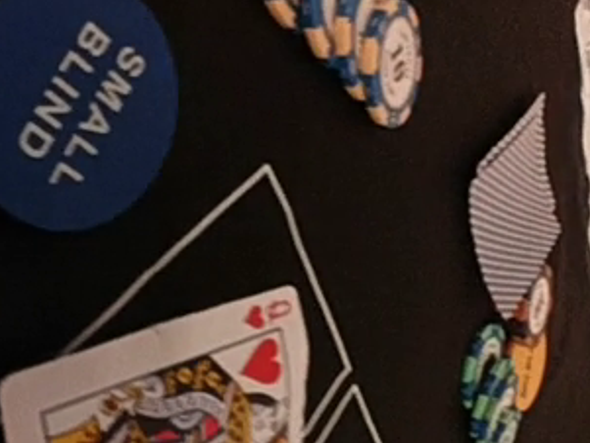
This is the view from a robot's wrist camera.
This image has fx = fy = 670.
camera-to-spot at pixel 134,97 distance: 5.0 inches
sensor-to-spot at pixel 538,257 distance: 11.4 inches
the spot at pixel 281,246-the spot at pixel 534,155 closer to camera: the spot at pixel 281,246
point-to-point distance the spot at pixel 71,140–the spot at pixel 538,257: 9.1 inches
camera depth of the spot at pixel 485,363: 10.8 inches
sensor-to-spot at pixel 71,140 distance: 4.6 inches
the spot at pixel 73,93 depth (from camera): 4.5 inches
the spot at pixel 73,93–the spot at pixel 485,363 distance: 8.5 inches
